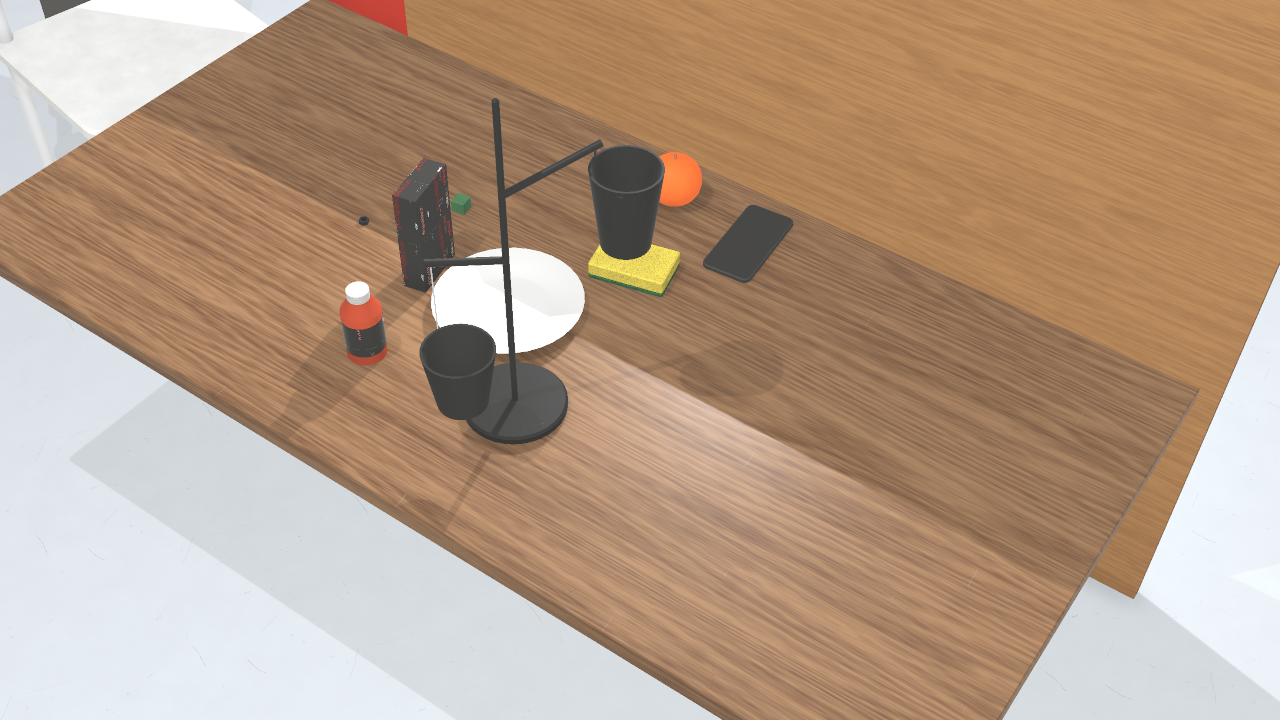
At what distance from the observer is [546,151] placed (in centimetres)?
229.7

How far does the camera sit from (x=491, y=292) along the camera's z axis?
81.54 inches

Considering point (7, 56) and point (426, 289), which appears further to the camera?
point (7, 56)

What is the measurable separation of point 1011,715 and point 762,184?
96.8cm

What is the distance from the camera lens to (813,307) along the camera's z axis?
6.778 ft

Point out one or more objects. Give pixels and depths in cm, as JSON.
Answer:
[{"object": "phone", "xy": [748, 243], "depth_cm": 214.4}, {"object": "cup", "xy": [456, 360], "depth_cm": 181.7}]

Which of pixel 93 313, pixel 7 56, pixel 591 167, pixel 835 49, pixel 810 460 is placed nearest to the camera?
pixel 591 167

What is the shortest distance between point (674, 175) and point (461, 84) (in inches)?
18.12

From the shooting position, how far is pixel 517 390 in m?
1.907

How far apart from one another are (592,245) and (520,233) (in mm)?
107

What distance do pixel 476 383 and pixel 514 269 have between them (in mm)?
383

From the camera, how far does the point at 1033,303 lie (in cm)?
234.5

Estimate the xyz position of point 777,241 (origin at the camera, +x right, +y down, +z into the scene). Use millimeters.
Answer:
(197, -170, 2148)

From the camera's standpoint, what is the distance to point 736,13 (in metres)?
2.349

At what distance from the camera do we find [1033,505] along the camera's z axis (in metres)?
1.829

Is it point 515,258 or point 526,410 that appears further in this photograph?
point 515,258

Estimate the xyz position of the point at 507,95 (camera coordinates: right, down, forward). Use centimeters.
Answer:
(-21.2, -42.3, 239.5)

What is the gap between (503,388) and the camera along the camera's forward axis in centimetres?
193.2
